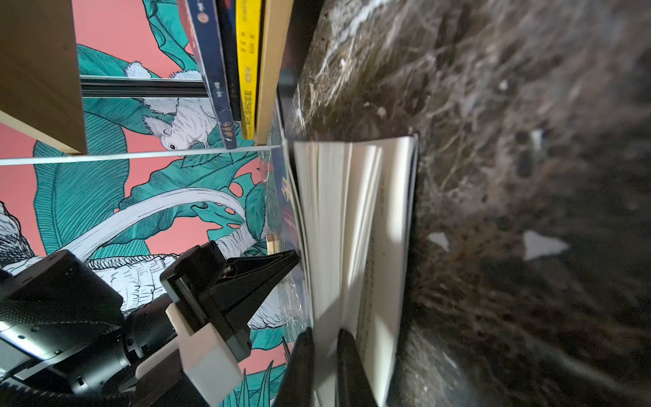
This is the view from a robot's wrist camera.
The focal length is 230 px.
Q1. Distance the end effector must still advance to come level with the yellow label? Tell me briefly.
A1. 3.7 inches from the fingertips.

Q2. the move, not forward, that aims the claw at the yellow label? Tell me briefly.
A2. Go 1.7 inches left and 4.4 inches up.

